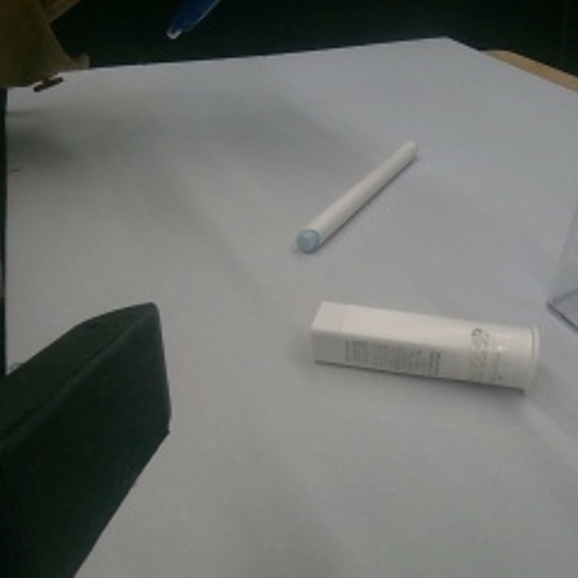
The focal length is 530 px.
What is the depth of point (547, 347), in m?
0.235
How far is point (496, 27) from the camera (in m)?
1.309
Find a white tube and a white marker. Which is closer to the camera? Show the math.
White tube: at (376, 339), depth: about 20.6 cm
White marker: at (322, 228), depth: about 28.6 cm
Compare the depths: 20.6 < 28.6
Closer to the camera: white tube
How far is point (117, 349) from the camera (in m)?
0.069
